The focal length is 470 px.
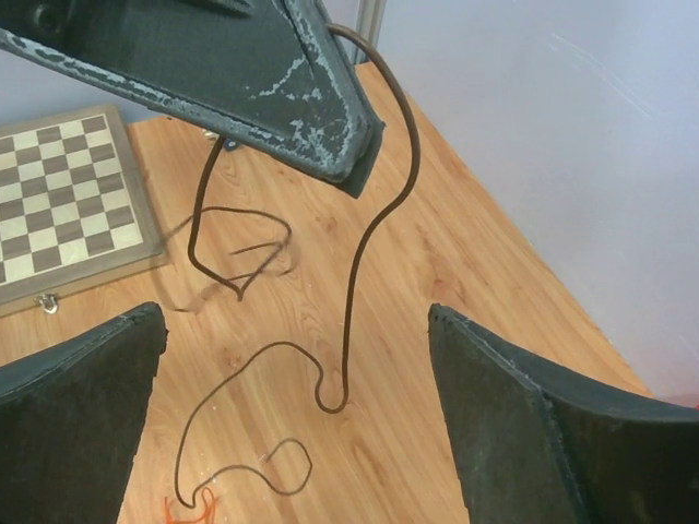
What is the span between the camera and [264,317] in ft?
1.828

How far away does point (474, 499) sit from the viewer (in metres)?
0.112

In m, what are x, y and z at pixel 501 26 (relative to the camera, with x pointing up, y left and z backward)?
(0.286, -0.184, -0.579)

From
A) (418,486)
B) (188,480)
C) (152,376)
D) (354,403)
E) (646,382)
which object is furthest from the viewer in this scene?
(646,382)

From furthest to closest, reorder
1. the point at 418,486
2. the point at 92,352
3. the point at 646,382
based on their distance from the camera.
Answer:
the point at 646,382, the point at 418,486, the point at 92,352

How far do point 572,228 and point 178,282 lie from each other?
0.489 m

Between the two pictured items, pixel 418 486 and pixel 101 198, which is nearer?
pixel 418 486

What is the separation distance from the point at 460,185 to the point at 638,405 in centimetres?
66.0

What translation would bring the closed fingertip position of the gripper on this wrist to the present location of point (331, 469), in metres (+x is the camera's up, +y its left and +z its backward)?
(-0.197, 0.002, -0.334)

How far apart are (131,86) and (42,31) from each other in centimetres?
2.3

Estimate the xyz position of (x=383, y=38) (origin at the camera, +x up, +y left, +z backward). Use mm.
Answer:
(383, -58, -806)

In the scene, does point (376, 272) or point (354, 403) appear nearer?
point (354, 403)

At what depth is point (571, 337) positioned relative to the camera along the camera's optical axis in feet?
1.972

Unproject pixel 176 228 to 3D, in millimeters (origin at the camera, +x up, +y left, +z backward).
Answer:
(44, 229, -602)

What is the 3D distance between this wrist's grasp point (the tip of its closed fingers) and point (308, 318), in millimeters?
421

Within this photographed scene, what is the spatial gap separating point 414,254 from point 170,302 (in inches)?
12.49

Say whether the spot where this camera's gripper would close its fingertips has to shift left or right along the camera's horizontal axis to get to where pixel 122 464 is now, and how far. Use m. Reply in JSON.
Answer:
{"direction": "left", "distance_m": 0.039}

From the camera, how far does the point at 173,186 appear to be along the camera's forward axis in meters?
0.637

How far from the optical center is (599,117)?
1.681ft

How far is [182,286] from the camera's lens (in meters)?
0.562

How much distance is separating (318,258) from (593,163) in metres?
0.336

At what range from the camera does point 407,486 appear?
19.10 inches

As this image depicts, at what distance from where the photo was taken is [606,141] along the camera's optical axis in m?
0.514

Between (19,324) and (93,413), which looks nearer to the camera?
(93,413)

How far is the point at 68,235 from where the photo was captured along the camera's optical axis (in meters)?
0.547

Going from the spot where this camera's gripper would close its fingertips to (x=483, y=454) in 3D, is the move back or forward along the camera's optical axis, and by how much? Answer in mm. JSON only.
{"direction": "back", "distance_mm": 43}

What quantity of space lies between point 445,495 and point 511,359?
1.478 ft
